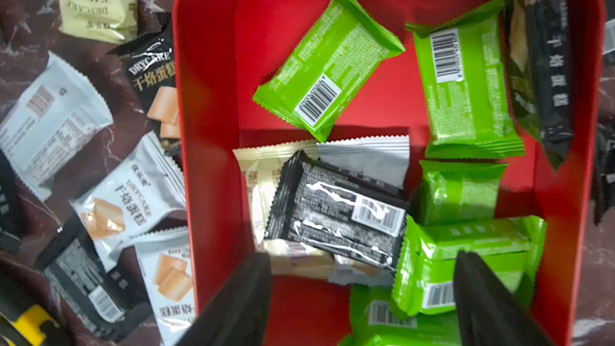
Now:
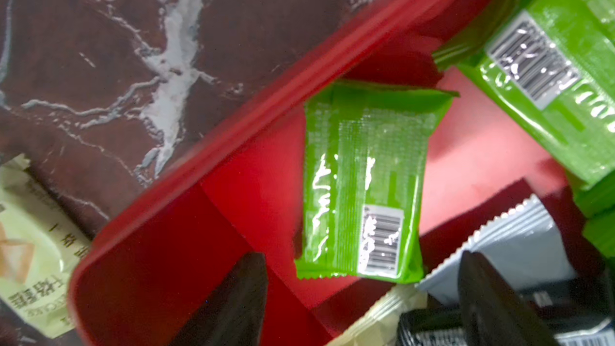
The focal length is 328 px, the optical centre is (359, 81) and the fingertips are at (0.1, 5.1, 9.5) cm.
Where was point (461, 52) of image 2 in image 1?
[419, 28]
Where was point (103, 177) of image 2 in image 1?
out of view
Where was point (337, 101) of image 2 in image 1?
[348, 9]
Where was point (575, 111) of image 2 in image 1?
[451, 95]
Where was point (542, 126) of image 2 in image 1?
[432, 92]
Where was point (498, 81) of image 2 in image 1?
[427, 54]
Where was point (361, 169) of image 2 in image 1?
[335, 52]
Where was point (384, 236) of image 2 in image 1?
[321, 98]
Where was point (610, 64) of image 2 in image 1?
[477, 81]
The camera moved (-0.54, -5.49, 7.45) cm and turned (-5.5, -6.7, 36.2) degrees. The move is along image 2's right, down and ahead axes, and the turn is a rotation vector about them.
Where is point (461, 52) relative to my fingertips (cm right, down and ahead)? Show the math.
Match in image 1: (419, 28)
Lens distortion: small
With the camera's turn undone = (419, 28) rotated by (5.5, 6.7, -36.2) degrees = (404, -43)
Shift in y = -43 − 52 = -95 px
Pixels from centre = -43 − 81 = -124 px
Depth = (focal length × move down − pixels from centre × move ahead) ÷ shift = (328 × (-5.49) − (-124) × 7.45) ÷ (-95) = (-1800.72 − (-923.8)) ÷ (-95) = -876.92 ÷ (-95) = 9.2 cm
Right of the camera = (x − centre x) × depth ÷ focal length = (461 − 359) × 9.2 ÷ 328 = 2.9 cm
Down from the camera = (y − centre y) × depth ÷ focal length = (52 − 81) × 9.2 ÷ 328 = -0.8 cm
From the fingertips = (right, down, depth) − fingertips = (2.9, -0.8, 9.2) − (0.1, 5.1, 9.5) = (2.8, -5.9, -0.3) cm
Between the fingers? no
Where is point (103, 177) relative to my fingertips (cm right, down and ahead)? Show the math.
Match in image 1: out of view, so can't triangulate
Depth ≈ 14.2 cm
Right of the camera ≈ -11.1 cm
Down from the camera ≈ 3.9 cm
From the fingertips = (right, down, depth) − fingertips = (-11.1, 3.9, 14.2) − (0.1, 5.1, 9.5) = (-11.2, -1.2, 4.7) cm
Between the fingers? no
